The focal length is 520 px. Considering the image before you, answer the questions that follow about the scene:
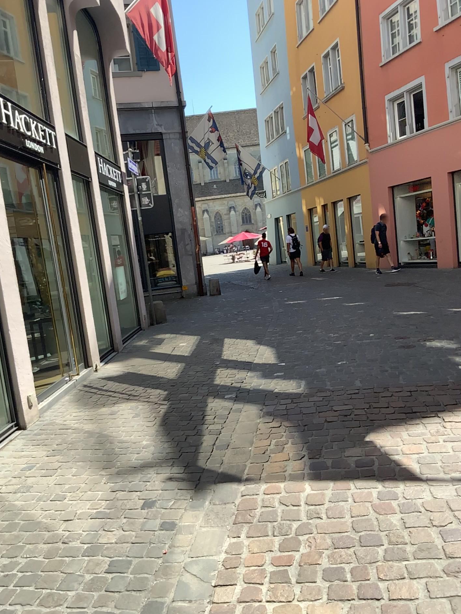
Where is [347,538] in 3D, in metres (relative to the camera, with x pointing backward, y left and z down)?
(-2.23, -0.50, 0.98)

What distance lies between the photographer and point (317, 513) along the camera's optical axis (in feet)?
8.04

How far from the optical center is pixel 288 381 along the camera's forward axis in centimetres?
472

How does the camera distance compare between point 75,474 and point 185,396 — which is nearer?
point 75,474

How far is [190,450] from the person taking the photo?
3.44 m

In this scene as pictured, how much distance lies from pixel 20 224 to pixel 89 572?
3504 mm

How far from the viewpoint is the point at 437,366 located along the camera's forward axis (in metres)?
4.45

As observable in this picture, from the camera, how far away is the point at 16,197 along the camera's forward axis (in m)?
4.81

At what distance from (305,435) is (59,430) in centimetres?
194

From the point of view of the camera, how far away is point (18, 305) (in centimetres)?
428

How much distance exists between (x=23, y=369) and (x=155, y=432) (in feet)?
4.25

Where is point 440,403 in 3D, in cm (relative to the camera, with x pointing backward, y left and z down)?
(-361, -145, 67)

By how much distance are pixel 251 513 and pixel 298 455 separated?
25.9 inches

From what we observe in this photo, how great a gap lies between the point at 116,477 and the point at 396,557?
1.71 m

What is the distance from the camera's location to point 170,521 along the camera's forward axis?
2567 millimetres

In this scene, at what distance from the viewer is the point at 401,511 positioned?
7.74 feet

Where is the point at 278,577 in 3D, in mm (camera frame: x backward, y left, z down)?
(-2048, -187, 1059)

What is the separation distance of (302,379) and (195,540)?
2.51 meters

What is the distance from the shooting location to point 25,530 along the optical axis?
2.59 meters
